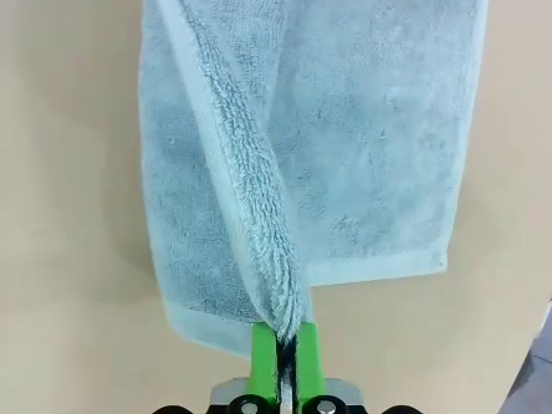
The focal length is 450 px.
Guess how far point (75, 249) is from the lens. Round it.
About 23 cm

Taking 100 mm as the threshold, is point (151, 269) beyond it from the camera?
Yes

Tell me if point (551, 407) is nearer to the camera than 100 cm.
No

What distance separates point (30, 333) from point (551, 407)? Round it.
About 287 cm

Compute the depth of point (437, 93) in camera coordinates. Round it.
About 25 cm

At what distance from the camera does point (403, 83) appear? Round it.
About 24 cm

